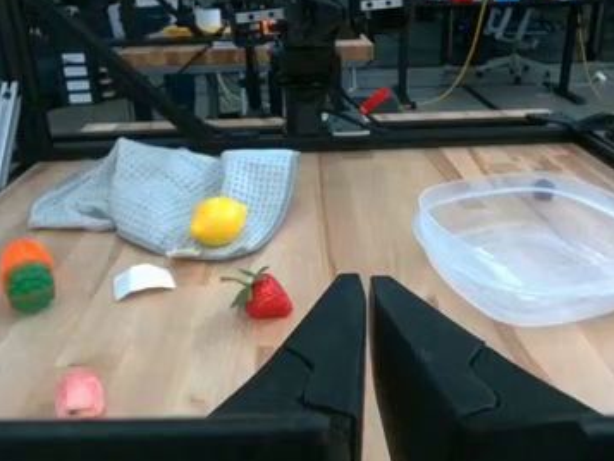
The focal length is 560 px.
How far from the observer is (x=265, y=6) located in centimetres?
55.2

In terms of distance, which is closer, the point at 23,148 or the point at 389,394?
the point at 389,394

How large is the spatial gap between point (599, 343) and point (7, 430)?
39.8 cm

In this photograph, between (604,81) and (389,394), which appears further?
(604,81)

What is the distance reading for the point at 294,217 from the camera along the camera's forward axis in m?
0.562

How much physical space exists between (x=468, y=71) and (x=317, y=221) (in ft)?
14.353

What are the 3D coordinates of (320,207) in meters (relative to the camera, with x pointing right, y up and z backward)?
(0.015, 0.024, -0.582)

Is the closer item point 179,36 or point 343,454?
point 343,454

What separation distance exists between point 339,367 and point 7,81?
0.770 m

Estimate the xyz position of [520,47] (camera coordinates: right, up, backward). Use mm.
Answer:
(1742, 1496, -4447)

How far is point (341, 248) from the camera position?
499mm

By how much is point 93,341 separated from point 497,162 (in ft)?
1.653

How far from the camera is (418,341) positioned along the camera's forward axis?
0.079m

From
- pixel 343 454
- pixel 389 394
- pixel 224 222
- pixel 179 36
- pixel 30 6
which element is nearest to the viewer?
pixel 343 454

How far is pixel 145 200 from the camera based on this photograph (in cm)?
53.5

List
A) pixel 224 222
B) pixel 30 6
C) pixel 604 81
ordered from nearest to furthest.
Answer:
pixel 224 222 → pixel 30 6 → pixel 604 81

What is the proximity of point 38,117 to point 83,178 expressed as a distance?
0.178m

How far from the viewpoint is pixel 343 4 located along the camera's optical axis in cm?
50.1

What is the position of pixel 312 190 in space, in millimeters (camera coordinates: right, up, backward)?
(6, 45, -621)

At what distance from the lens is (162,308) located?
42.6 centimetres

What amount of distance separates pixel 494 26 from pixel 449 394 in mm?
4559

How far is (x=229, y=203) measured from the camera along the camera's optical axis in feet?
1.663

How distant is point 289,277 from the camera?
460 mm
